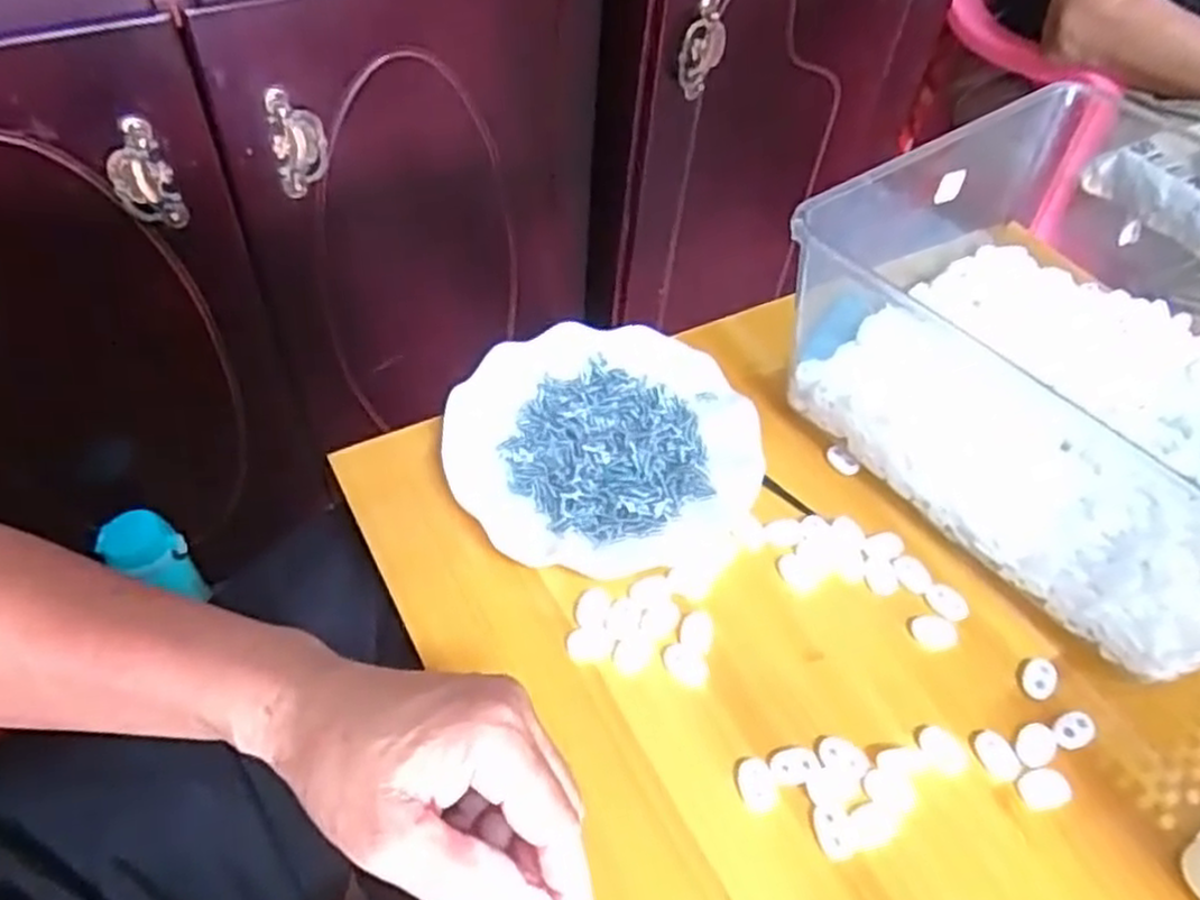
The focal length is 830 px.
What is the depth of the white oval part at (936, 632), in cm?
44.6
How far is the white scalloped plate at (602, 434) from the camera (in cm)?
49.9
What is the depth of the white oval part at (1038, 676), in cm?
43.1
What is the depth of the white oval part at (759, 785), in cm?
38.8
